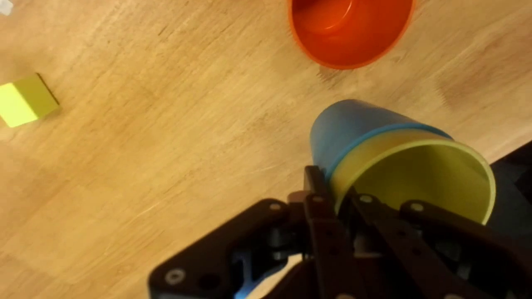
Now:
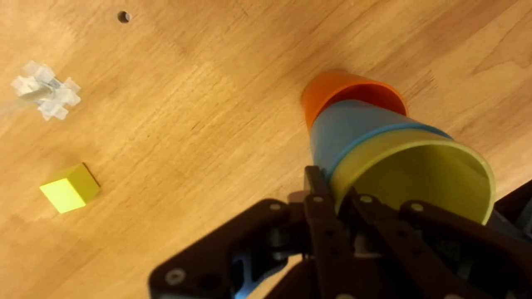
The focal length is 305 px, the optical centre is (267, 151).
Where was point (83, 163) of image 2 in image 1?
[37, 74]
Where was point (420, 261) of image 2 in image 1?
on the gripper
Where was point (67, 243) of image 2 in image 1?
[30, 172]
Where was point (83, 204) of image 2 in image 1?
[35, 118]
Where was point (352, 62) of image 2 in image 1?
out of view
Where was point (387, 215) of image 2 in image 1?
on the gripper
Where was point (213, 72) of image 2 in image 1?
out of view
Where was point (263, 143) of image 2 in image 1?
[243, 57]
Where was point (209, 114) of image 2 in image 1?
[178, 16]
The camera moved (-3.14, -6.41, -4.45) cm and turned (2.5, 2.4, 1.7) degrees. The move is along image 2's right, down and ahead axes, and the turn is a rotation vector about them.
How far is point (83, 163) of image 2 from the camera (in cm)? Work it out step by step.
Match in image 1: (37, 74)
Lens distortion: small
Without the rotation = (37, 74) rotated by (-2.5, -2.4, -1.7) degrees = (17, 93)
Shift in y = 93 − 163 = -70 px
Pixels from centre = 93 − 151 = -58 px
Depth = (focal length × move down − pixels from centre × move ahead) ÷ shift = (305 × (-6.41) − (-58) × (-4.45)) ÷ (-70) = (-1955.05 − 258.1) ÷ (-70) = -2213.15 ÷ (-70) = 31.6 cm
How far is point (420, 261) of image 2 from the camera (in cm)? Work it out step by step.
Match in image 1: it moves with the camera, so can't triangulate
Estimated depth ≈ 8.4 cm
